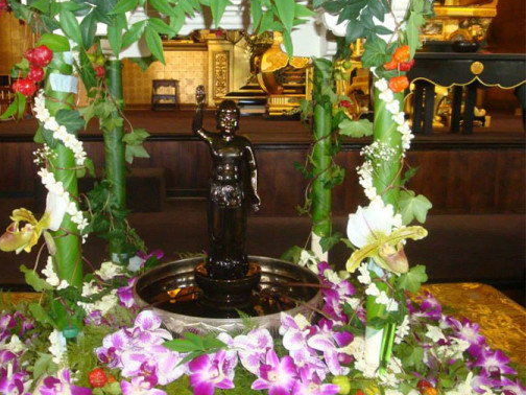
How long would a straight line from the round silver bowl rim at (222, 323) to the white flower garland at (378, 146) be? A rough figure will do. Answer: around 0.3 metres
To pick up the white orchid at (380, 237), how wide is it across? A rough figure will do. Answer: around 0.1 metres
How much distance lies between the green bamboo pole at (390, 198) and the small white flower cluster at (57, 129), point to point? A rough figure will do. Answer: around 0.4 metres
